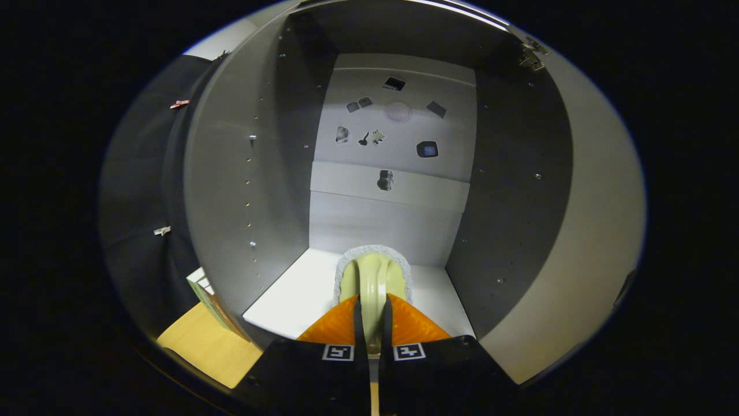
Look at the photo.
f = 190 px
Is the point at (230, 148) or the pale back panel @ (398, 219) the nearer one?
=> the point at (230, 148)
Is the point at (290, 262) or the point at (308, 229) the nearer one?
=> the point at (290, 262)
Is the point at (316, 286) or the point at (497, 192) the nearer one?
=> the point at (497, 192)
Is the point at (377, 158) or the point at (297, 142) the nearer one?
=> the point at (297, 142)
Kindly provide the distance between the pale back panel @ (398, 219) and the point at (290, 262).
=> ~9.8 inches
